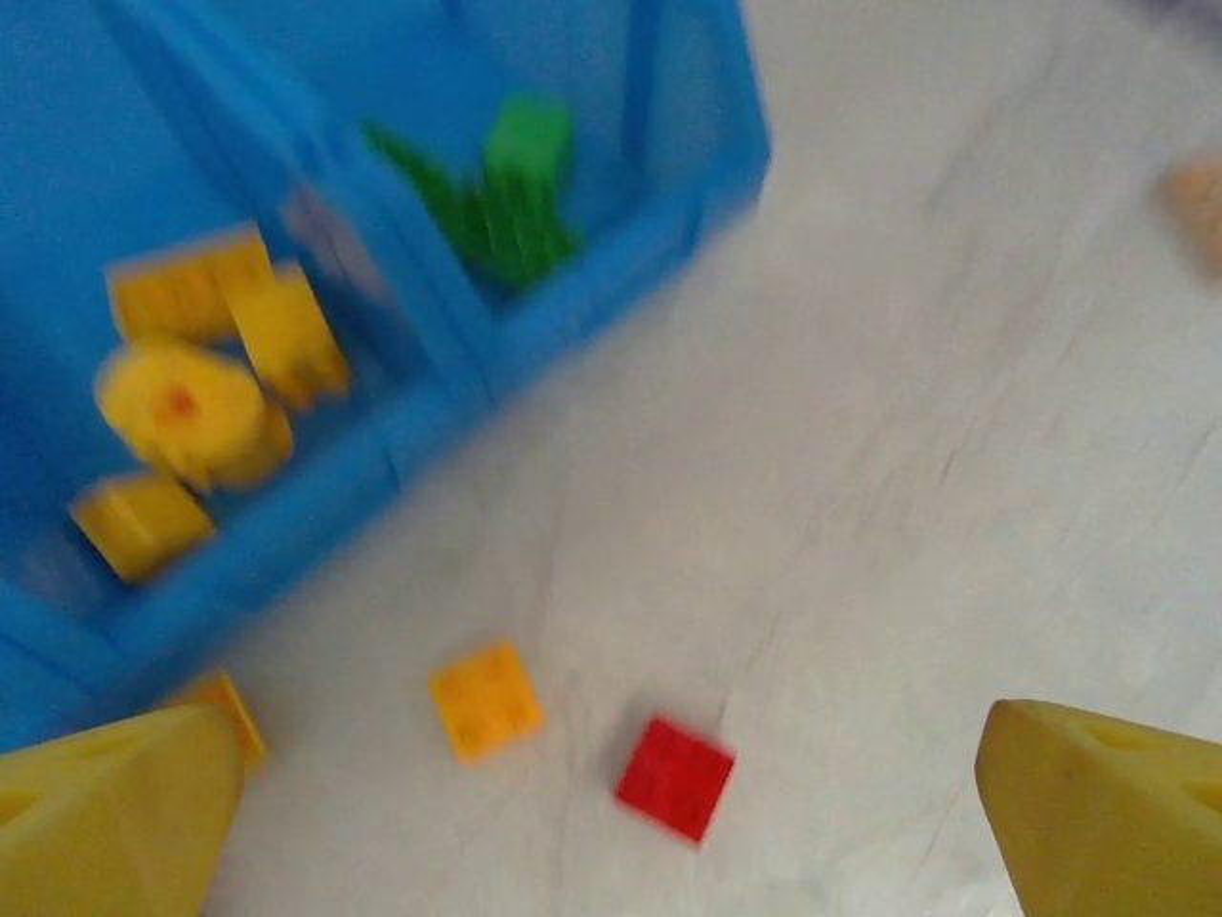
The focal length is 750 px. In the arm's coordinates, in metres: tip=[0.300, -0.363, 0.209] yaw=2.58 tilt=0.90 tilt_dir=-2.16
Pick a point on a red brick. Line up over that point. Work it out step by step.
Red brick: at (673, 778)
Spot straight below the gripper: (587, 790)
Gap right in the image ~ 0.029 m
Gap up in the image ~ 0.003 m
Image right, in the arm's axes = (cos(yaw), sin(yaw)) = (cos(2.58), sin(2.58)) = (-0.846, 0.533)
Image up, in the arm's axes = (-sin(yaw), cos(yaw)) = (-0.533, -0.846)
Move = gap right * image right + gap up * image up = 0.029 * (-0.846, 0.533) + 0.003 * (-0.533, -0.846) = (-0.026, 0.013) m
New position = tip + move = (0.300, -0.363) + (-0.026, 0.013) = (0.274, -0.350) m
Length of the move = sqrt((-0.026)**2 + 0.013**2) = 0.029 m
Lined up before moving (within 0.02 m)? 0.029 >= 0.02, so no
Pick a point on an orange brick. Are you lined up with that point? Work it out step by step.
Orange brick: at (482, 700)
Spot straight below the gripper: (587, 790)
Gap right in the image ~ -0.036 m
Gap up in the image ~ 0.028 m
Image right, in the arm's axes = (cos(yaw), sin(yaw)) = (cos(2.58), sin(2.58)) = (-0.846, 0.533)
Image up, in the arm's axes = (-sin(yaw), cos(yaw)) = (-0.533, -0.846)
Move = gap right * image right + gap up * image up = -0.036 * (-0.846, 0.533) + 0.028 * (-0.533, -0.846) = (0.016, -0.043) m
New position = tip + move = (0.300, -0.363) + (0.016, -0.043) = (0.316, -0.406) m
Length of the move = sqrt(0.016**2 + (-0.043)**2) = 0.046 m
Lined up (within 0.02 m)? 0.046 >= 0.02, so no
